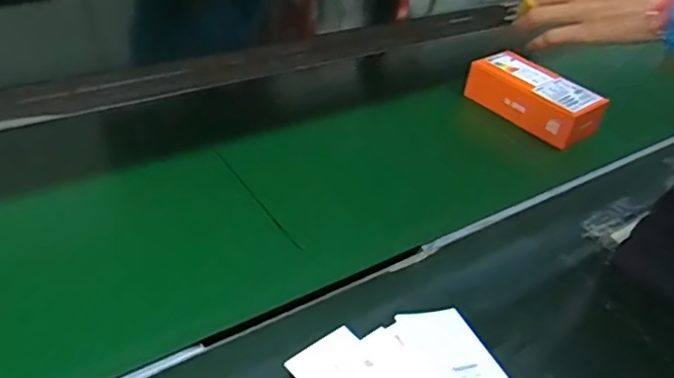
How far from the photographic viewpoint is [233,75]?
0.898 m

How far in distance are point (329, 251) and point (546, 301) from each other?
0.226 m

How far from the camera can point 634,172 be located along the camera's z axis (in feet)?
2.564

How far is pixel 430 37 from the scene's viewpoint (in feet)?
3.421

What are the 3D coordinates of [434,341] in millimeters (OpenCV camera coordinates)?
(78, 123, 473)

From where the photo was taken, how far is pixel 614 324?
1.932 ft

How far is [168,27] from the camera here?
1.600 m

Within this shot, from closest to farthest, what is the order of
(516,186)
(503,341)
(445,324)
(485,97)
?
(445,324) < (503,341) < (516,186) < (485,97)

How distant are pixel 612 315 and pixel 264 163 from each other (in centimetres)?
41.3

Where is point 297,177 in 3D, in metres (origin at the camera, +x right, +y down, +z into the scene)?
(-0.047, -0.014, 0.703)

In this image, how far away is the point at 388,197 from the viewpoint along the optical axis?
71.9cm

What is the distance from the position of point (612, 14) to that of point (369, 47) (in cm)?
56.9

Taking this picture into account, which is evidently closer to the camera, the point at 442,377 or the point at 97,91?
the point at 442,377

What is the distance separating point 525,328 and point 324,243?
0.712ft

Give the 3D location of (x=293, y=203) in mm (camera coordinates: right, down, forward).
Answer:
(-48, 16, 660)

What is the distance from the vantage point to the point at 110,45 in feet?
4.955

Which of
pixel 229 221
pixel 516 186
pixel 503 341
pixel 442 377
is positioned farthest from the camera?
pixel 516 186

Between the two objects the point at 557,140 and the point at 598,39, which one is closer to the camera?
the point at 598,39

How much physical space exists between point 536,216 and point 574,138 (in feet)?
0.656

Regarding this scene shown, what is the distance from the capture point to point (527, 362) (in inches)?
21.63

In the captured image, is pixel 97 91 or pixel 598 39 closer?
pixel 598 39

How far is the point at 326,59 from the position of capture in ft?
3.180

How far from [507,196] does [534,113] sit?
0.142 meters
